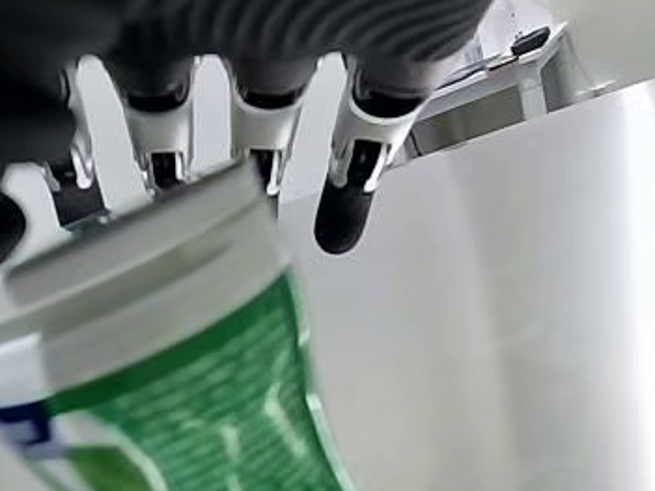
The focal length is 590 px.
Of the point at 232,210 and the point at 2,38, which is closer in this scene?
the point at 2,38

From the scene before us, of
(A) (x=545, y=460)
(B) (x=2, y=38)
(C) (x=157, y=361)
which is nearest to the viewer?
(B) (x=2, y=38)

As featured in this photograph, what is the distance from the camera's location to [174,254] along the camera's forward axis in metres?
0.075

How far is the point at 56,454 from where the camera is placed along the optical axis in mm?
71

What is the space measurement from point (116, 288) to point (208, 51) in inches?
1.33

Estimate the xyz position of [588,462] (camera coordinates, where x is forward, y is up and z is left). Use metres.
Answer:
(0.135, -0.048, -0.056)

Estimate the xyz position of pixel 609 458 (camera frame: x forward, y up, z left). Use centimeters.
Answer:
(13.4, -4.6, -6.0)

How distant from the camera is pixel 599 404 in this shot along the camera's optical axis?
0.155 m

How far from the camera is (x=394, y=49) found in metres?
0.091

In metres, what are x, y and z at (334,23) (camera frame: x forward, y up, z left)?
(0.079, 0.027, 0.000)

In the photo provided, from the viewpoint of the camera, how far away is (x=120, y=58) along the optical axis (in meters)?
0.093

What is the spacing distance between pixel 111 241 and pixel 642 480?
11.5cm

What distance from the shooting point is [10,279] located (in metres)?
0.069

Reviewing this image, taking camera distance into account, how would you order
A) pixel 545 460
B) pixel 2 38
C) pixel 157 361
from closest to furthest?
1. pixel 2 38
2. pixel 157 361
3. pixel 545 460

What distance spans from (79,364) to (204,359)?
0.64 inches

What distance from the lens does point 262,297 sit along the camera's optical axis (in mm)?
80

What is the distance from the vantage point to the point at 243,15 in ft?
0.242

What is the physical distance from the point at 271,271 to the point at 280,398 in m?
0.018

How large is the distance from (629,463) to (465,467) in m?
0.033

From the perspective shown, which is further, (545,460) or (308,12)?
(545,460)

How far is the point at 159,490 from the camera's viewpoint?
7.5 cm

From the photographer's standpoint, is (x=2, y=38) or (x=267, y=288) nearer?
(x=2, y=38)

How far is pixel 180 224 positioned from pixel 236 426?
0.028 metres
